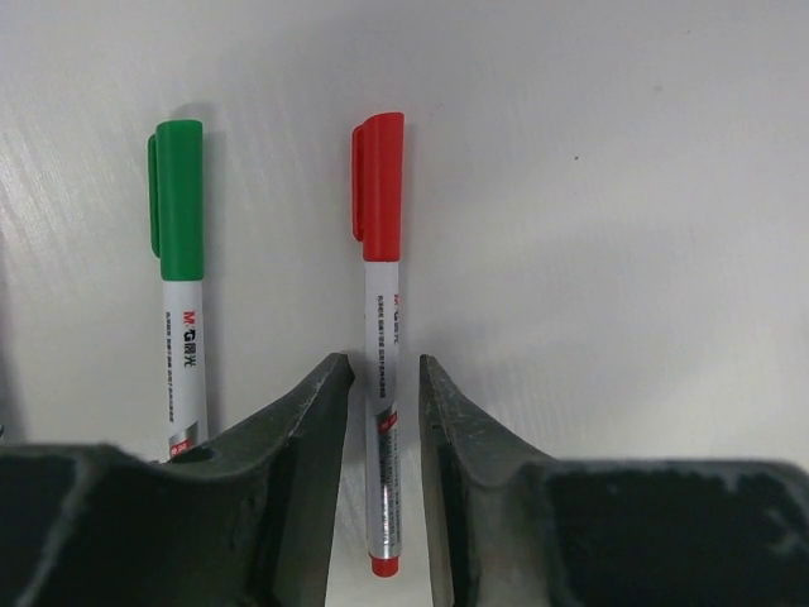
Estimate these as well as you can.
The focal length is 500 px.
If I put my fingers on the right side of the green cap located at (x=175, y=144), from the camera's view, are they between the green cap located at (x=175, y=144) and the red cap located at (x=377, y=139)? yes
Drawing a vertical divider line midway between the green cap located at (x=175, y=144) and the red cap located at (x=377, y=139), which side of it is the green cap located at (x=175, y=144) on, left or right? left
